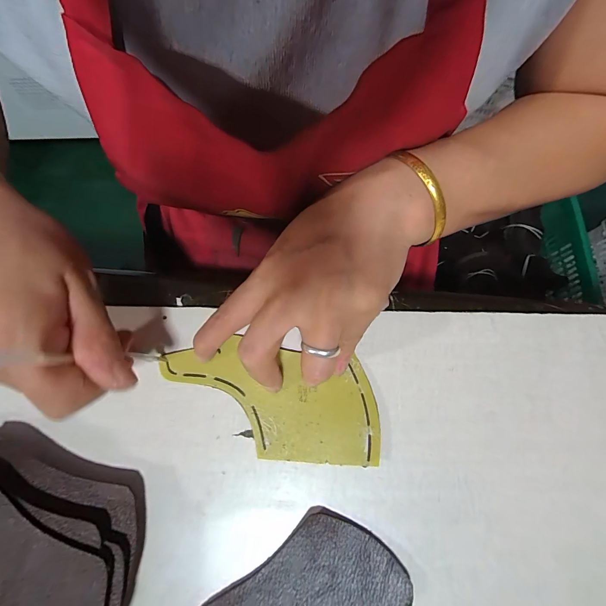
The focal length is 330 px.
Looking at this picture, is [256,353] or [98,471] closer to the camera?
[256,353]

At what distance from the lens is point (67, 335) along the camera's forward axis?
152 millimetres

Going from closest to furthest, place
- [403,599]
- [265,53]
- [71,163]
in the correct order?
[265,53]
[403,599]
[71,163]

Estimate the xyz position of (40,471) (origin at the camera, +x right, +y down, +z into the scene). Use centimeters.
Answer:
(-15.4, 9.9, 19.3)

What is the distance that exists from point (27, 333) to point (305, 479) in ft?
0.56

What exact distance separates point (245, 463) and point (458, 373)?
0.16 meters

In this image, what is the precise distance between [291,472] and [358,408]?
0.06 metres

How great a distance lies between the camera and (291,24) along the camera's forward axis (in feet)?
0.47

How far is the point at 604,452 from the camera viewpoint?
8.73 inches

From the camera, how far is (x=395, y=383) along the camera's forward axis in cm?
22.9

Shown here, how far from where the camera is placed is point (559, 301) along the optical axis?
0.83 meters

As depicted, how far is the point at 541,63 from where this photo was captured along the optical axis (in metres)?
0.20

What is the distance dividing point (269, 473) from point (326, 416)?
0.05 m

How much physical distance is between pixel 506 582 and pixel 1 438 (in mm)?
318

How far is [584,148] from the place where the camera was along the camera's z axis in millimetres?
220

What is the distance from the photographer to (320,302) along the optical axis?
173 mm

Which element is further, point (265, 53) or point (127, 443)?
point (127, 443)

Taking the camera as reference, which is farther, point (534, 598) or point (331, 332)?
point (534, 598)

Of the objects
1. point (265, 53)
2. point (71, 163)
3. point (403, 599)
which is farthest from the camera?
point (71, 163)

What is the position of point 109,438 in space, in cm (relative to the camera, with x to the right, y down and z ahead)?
(-12.6, 8.8, 21.5)

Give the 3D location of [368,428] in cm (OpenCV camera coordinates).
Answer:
(4.3, 8.3, 21.6)

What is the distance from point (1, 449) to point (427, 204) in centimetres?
28.7

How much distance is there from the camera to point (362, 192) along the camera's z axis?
0.614ft
